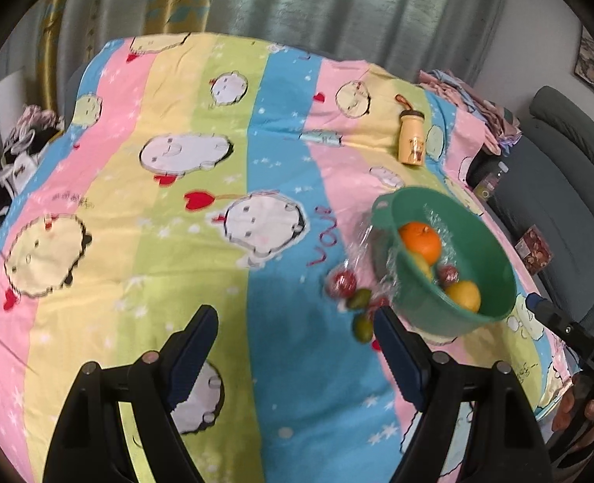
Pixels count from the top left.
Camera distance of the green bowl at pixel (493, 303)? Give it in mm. around 218 mm
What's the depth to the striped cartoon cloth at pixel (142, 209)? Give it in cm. around 25.3 cm
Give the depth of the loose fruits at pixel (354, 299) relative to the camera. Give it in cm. around 22.8 cm
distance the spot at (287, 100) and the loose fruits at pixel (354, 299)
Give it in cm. around 43.1 cm
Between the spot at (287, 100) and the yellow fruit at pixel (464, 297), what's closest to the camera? the yellow fruit at pixel (464, 297)
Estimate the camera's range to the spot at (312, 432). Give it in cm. around 14.2 cm
